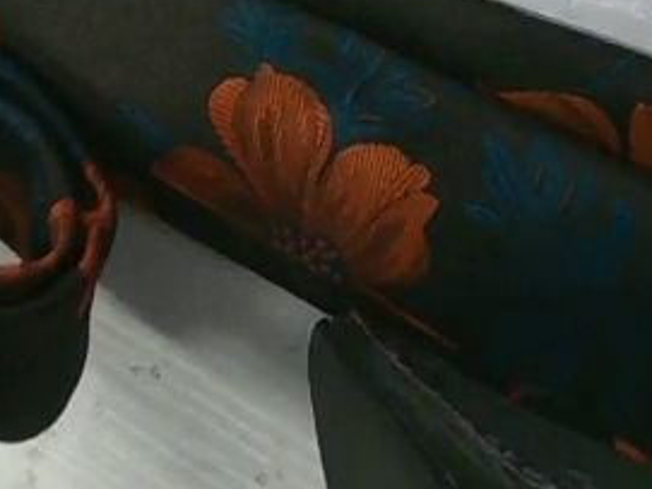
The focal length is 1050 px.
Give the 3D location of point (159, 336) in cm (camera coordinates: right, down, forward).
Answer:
(-2.8, 1.5, 17.4)

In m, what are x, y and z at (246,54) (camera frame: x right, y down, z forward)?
(-0.011, -0.025, 0.139)

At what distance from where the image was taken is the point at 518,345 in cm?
13.8

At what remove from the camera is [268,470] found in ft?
0.569

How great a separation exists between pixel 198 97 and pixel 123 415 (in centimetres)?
6.7

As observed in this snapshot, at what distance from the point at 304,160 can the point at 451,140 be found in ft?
0.063

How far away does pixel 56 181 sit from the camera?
146 millimetres

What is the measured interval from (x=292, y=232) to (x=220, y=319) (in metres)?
0.029

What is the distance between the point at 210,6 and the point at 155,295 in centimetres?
5.3

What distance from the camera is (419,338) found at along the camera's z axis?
0.471 feet

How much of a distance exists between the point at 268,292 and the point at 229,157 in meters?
0.028

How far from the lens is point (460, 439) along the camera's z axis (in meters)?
0.098

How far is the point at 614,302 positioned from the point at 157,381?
0.079 m

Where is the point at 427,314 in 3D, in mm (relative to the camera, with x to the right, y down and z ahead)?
(12, 9, 141)

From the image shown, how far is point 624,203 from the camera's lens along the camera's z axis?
128mm

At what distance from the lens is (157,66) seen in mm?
143

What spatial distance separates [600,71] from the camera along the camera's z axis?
130mm

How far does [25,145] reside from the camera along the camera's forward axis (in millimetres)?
150
